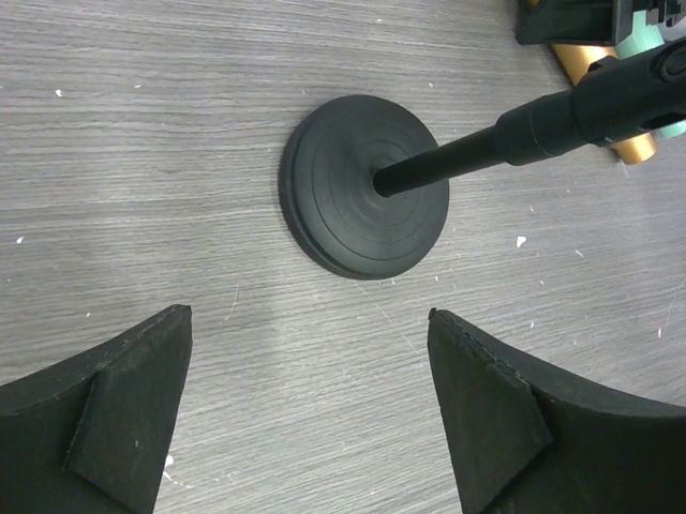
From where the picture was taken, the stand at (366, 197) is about 26.6 cm away.
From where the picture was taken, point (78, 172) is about 21.5 cm away.
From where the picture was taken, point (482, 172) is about 33.5 cm away.
